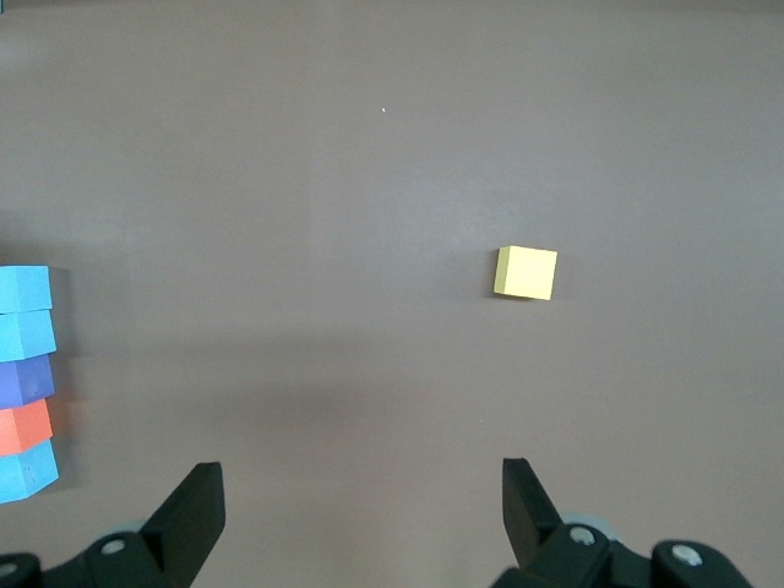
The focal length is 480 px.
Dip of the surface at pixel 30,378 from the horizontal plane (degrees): 87 degrees
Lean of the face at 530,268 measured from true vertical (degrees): 89 degrees
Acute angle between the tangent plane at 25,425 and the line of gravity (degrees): 2 degrees
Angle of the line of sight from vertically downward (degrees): 4 degrees
